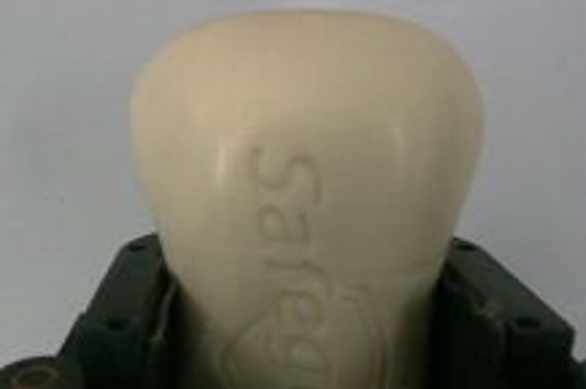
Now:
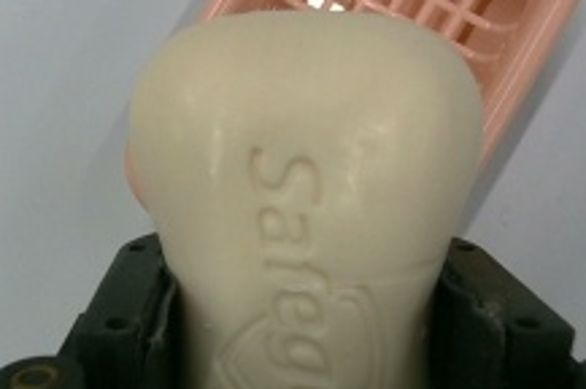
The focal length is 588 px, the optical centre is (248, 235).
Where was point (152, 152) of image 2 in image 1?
moved
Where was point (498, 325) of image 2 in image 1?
on the gripper
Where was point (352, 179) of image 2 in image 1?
moved
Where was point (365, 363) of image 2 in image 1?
moved
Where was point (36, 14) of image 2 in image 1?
out of view
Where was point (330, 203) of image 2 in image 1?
moved
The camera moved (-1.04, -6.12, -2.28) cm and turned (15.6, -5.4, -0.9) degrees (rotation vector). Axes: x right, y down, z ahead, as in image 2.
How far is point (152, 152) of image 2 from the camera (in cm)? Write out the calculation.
Match in image 1: it moved, so can't triangulate
Depth by eye ≈ 7.8 cm
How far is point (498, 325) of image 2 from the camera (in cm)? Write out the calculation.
Match in image 1: it moves with the camera, so can't triangulate
Depth by eye ≈ 7.2 cm
